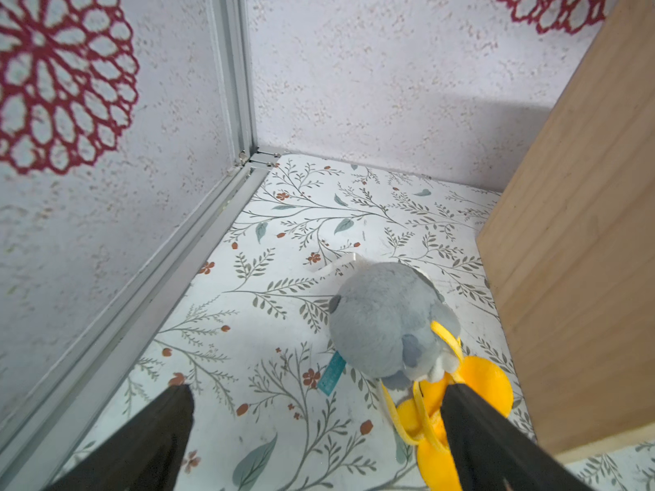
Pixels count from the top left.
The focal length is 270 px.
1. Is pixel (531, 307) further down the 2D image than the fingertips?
no
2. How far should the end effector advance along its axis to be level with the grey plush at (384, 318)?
2.9 inches
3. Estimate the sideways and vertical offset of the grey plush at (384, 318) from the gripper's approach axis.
1.5 inches right, 1.3 inches down
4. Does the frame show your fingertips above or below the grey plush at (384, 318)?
below
